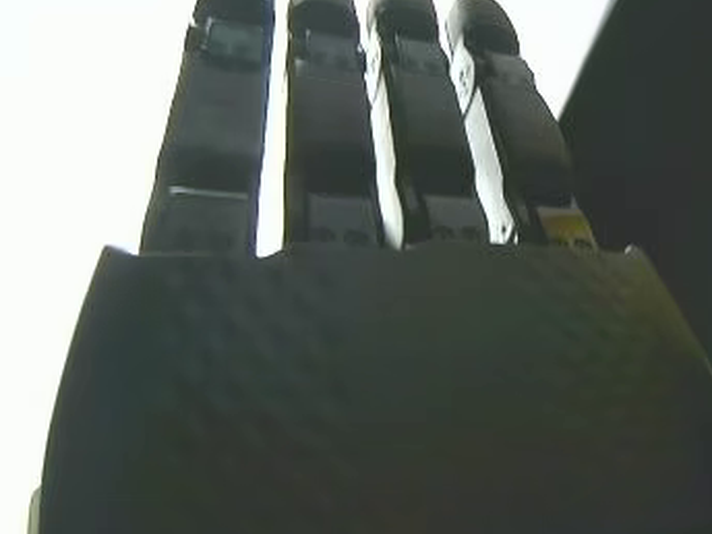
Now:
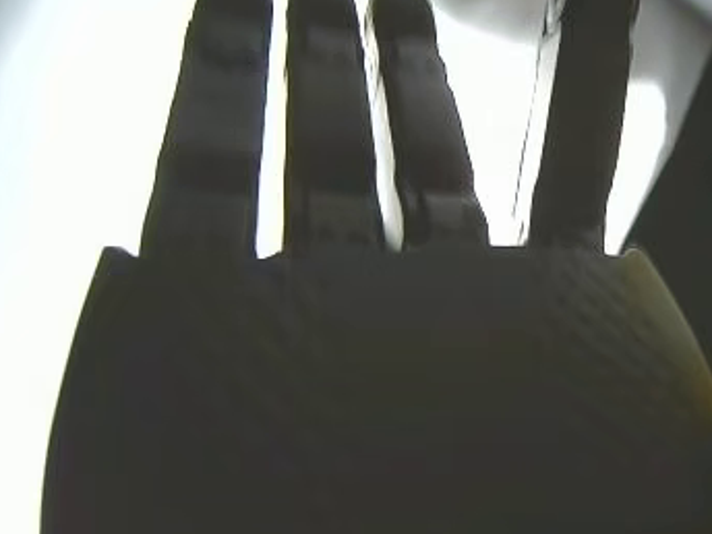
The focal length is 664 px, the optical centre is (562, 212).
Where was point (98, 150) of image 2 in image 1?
out of view
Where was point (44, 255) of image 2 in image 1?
out of view
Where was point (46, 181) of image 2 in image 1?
out of view
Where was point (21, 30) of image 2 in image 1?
out of view
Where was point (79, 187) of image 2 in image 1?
out of view
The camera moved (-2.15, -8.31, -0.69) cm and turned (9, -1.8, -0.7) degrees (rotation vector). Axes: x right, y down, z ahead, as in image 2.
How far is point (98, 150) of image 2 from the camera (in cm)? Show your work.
Match in image 1: out of view, so can't triangulate
Depth by eye ≈ 34.5 cm
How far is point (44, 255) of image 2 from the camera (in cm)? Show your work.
Match in image 1: out of view, so can't triangulate
Depth by eye ≈ 34.7 cm
